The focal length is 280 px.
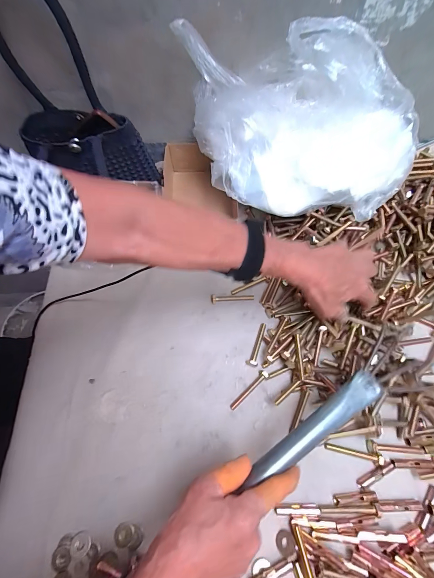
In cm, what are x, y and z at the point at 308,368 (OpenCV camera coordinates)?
(12.4, 10.7, 37.2)

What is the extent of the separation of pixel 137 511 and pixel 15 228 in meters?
0.337

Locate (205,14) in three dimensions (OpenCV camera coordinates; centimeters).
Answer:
(-1.6, -36.4, 36.6)

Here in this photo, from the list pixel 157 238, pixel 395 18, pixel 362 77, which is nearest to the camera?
pixel 157 238

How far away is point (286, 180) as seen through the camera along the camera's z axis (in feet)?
1.408

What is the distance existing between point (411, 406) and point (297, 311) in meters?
0.183

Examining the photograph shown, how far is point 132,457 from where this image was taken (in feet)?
1.121

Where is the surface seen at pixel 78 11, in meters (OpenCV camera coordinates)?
(-0.174, -0.350, 0.347)

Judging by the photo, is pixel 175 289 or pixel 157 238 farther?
pixel 175 289

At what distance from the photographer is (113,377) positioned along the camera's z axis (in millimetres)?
380

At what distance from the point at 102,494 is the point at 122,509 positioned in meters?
0.030

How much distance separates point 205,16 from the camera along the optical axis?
1.203ft

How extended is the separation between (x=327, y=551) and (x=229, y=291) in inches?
12.92

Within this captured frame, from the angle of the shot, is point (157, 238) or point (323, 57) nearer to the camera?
point (157, 238)

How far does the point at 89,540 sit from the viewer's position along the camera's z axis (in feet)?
1.011

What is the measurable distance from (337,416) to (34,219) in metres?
0.321

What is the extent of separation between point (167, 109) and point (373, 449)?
23.13 inches

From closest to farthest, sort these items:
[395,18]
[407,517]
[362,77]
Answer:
[407,517], [362,77], [395,18]

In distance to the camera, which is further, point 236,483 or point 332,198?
point 332,198

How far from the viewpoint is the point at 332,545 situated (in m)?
0.299

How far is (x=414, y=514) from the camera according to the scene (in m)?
0.311

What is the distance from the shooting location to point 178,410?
364mm

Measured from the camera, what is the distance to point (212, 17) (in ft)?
1.214
